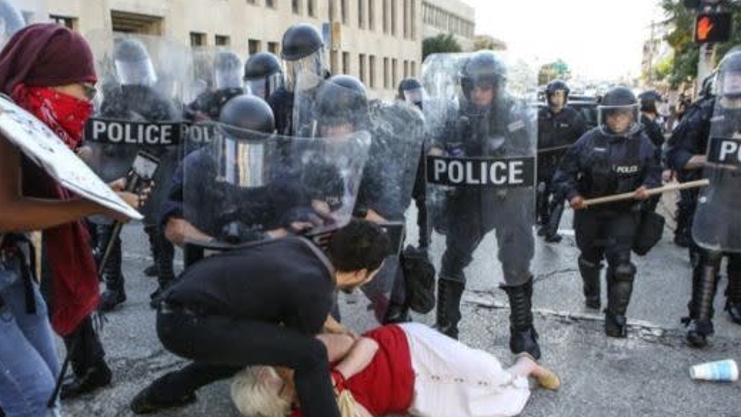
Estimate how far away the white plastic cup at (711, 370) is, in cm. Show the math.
Edge pixels: (689, 370), (739, 370)
Physical size ≈ 28.1 cm
Size in pixels = 739 - 689 = 50 px
Focal length ≈ 650 px
Distance = focal length × physical size / size in pixels = 650 × 28.1 / 50 = 365.3 cm
